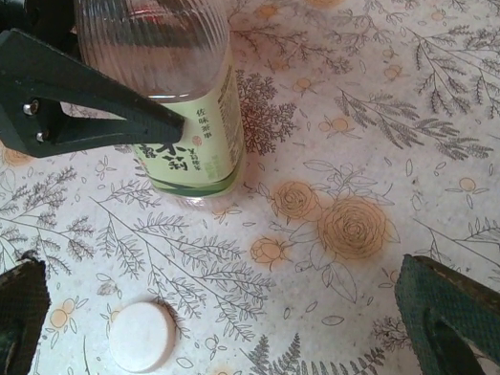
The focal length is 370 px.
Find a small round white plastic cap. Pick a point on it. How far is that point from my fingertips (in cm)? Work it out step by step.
Where the fingertips would meet: pixel (223, 278), depth: about 9.6 cm
Small round white plastic cap: pixel (142, 331), depth: about 22.7 cm
Forward = object depth - fingertip depth = 22.7 - 9.6 = 13.1 cm
Right of the fingertips: about -4.7 cm
Down from the fingertips: about 7.7 cm
Total distance = sqrt(forward^2 + right^2 + down^2) = sqrt(13.1^2 + (-4.7)^2 + 7.7^2) = 15.9 cm
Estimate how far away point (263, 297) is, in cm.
22.9
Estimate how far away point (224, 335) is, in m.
0.223
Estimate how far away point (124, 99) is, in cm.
14.7
